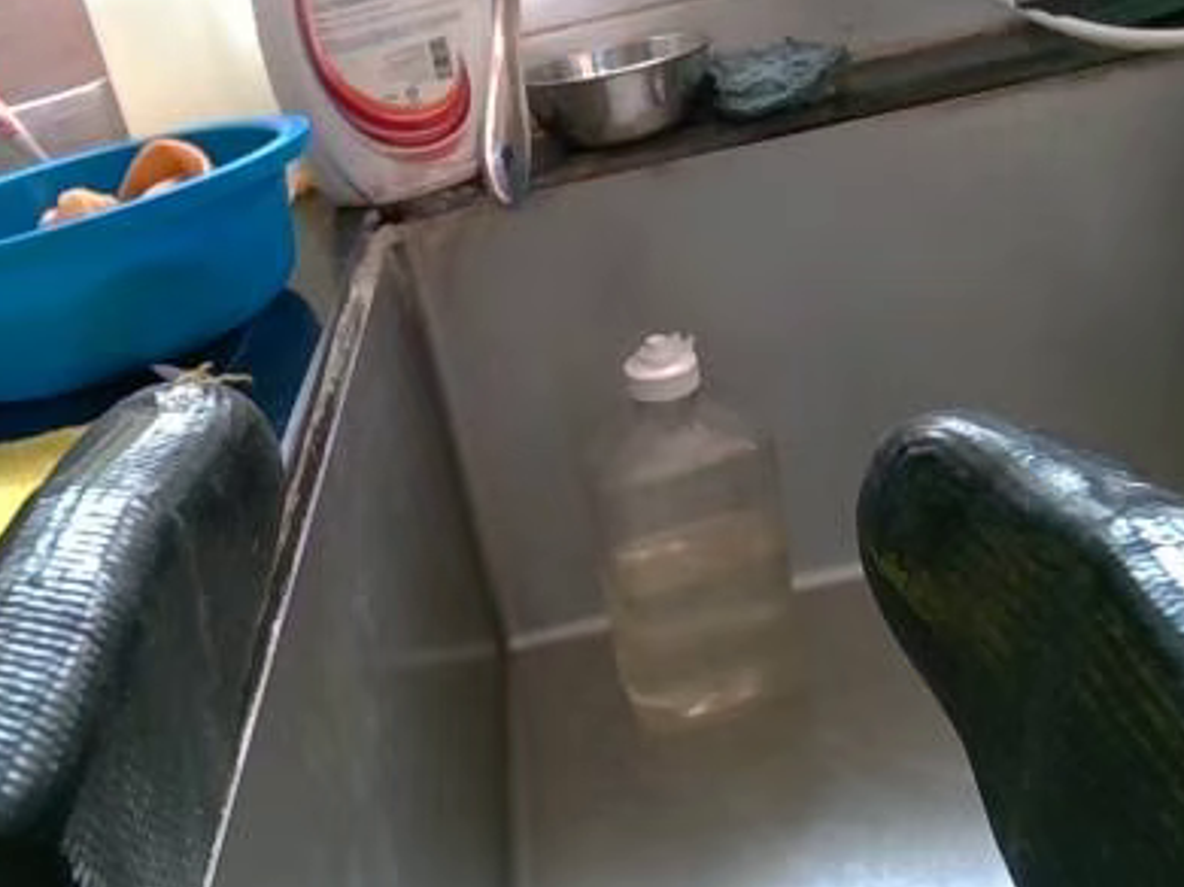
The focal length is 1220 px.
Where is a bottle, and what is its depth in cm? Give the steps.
Pixel: (690, 542)
Edge pixels: (603, 537), (781, 517)
Size in the image = √((781 − 603)² + (537 − 517)²) = 179 px
True size ≈ 7.7 cm
Depth = focal length × true size ÷ size in the image = 1220 × 7.7 ÷ 179 = 52.5 cm
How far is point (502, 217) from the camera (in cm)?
51.6
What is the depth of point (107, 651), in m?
0.06
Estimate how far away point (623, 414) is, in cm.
48.2
